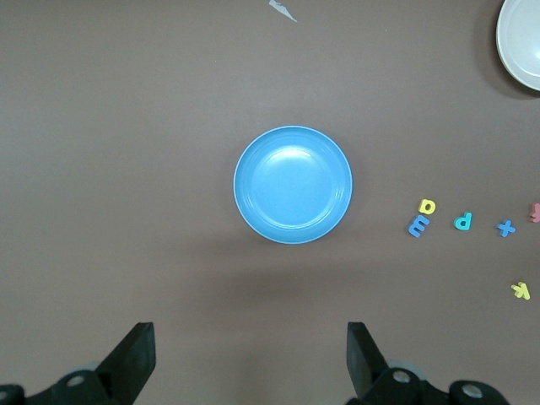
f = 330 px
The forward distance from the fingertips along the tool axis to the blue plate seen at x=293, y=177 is 40.4 centimetres.
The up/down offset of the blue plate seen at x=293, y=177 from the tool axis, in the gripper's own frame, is 7.6 centimetres up.
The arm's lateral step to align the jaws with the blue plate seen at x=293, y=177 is 4.5 centimetres to the right.
